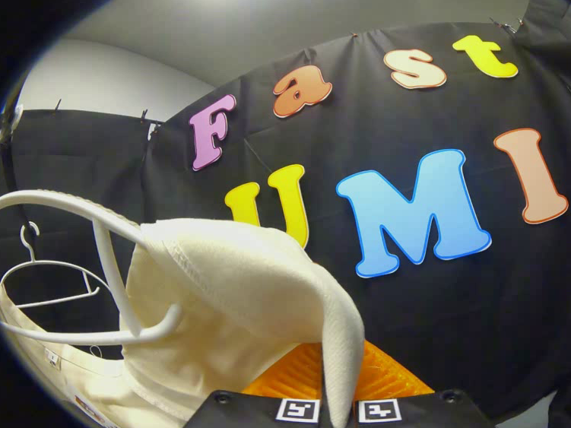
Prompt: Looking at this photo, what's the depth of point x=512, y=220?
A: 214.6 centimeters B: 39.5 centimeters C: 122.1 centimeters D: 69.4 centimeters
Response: B: 39.5 centimeters

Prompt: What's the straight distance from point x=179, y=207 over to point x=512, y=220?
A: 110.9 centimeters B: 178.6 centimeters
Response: A: 110.9 centimeters

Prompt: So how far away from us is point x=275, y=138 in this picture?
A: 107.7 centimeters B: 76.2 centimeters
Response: B: 76.2 centimeters

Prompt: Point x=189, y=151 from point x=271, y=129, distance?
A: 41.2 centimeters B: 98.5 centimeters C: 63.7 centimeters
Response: A: 41.2 centimeters

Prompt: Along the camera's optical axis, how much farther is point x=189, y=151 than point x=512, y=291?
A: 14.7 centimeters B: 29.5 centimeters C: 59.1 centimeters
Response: C: 59.1 centimeters

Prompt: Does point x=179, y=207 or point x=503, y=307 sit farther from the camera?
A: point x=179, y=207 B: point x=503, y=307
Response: A: point x=179, y=207

